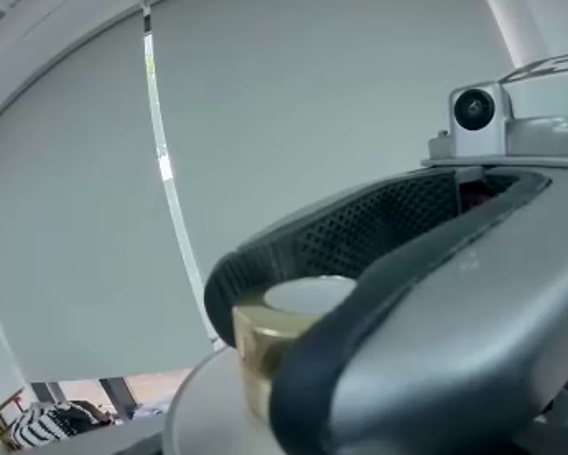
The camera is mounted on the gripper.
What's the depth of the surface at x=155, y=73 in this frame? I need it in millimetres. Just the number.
1049
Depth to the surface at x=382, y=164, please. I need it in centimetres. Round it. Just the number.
98
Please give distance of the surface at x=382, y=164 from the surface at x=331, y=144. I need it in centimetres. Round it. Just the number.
22
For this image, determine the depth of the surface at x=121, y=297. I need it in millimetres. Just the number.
1063
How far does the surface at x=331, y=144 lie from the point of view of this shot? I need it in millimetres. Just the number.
997
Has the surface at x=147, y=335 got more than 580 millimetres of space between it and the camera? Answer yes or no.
Yes
